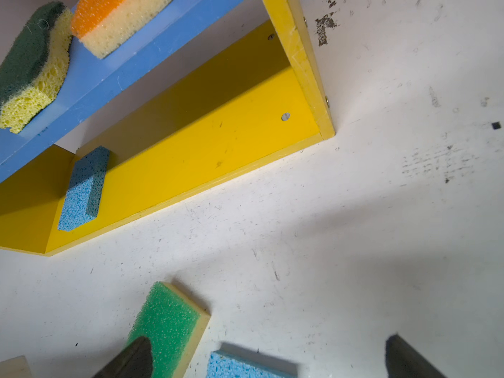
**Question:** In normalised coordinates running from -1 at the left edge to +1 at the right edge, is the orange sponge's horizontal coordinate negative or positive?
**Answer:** negative

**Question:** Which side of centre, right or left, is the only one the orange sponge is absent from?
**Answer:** right

